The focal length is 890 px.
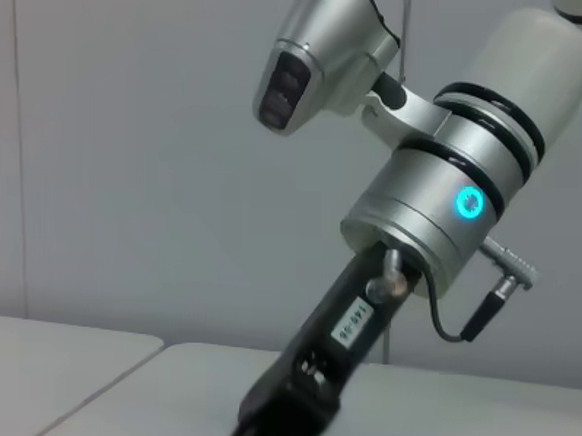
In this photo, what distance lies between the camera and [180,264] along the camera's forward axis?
85.9 cm

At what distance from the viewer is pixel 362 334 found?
0.407 meters

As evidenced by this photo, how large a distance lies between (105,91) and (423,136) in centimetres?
47.0

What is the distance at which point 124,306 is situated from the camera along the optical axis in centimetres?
88.0

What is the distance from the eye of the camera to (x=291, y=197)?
82.4 cm

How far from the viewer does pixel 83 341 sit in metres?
0.827

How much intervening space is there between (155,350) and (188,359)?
36 millimetres

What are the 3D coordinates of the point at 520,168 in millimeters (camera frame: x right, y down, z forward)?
(114, -24, 453)

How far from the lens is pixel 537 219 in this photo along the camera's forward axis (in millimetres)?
775

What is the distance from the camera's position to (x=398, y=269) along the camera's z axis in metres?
0.420

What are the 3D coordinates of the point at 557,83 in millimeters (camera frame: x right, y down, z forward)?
(132, -66, 457)

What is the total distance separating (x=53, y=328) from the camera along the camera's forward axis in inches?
33.95

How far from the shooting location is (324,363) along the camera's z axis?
39.9cm

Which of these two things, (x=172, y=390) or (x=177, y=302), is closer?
(x=172, y=390)

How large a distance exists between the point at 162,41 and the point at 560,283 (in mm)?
417

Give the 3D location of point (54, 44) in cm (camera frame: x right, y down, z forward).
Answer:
(-22.6, -16.6, 85.2)

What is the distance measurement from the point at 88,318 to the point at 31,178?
0.498 ft

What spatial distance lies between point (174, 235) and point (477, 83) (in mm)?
452

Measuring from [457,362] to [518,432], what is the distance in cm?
14.7
